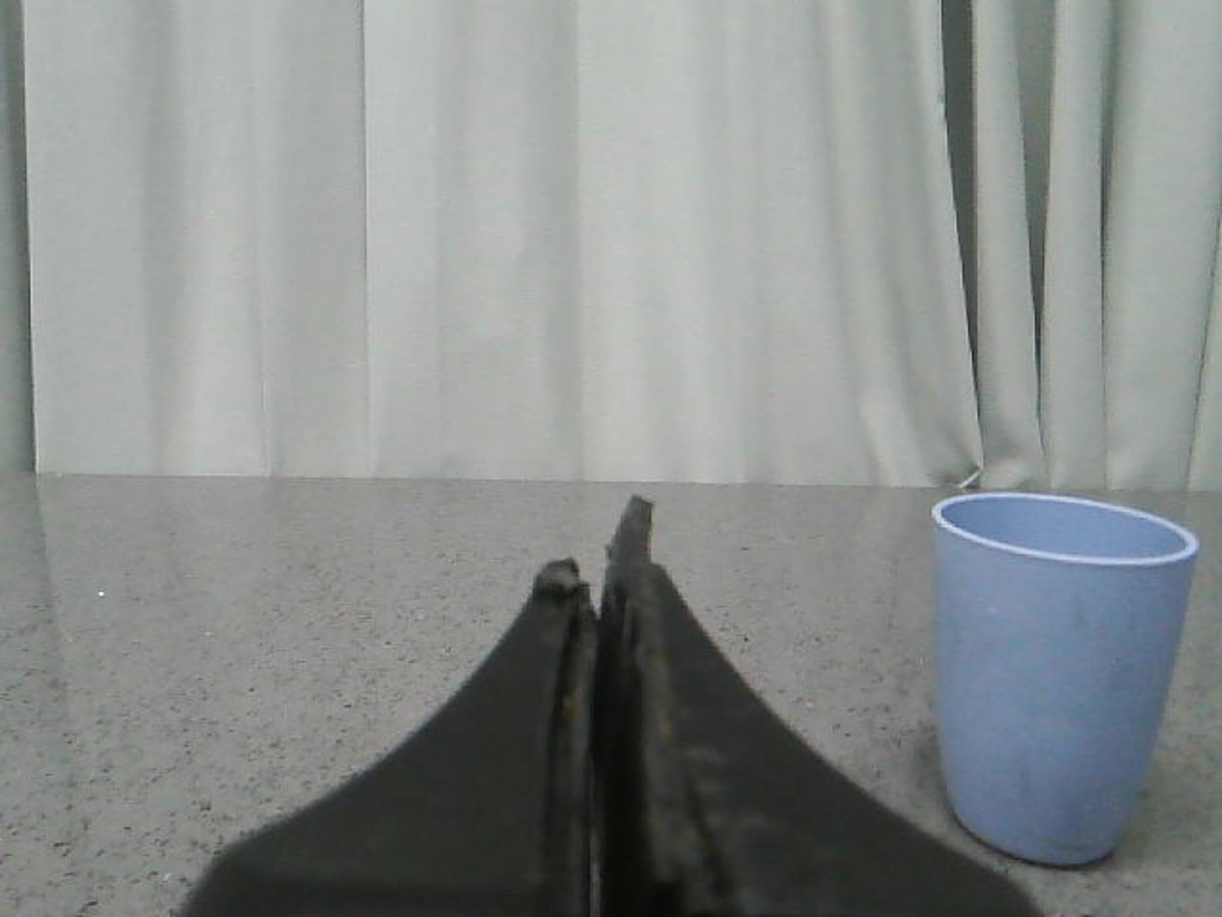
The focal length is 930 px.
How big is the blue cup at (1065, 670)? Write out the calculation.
True size: about 12.1 cm
Edges: (1065, 497), (1065, 864)
Apparent size = 864 - 497 = 367 px
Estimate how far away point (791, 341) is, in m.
0.794
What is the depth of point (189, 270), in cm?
79.6
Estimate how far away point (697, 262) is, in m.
0.787
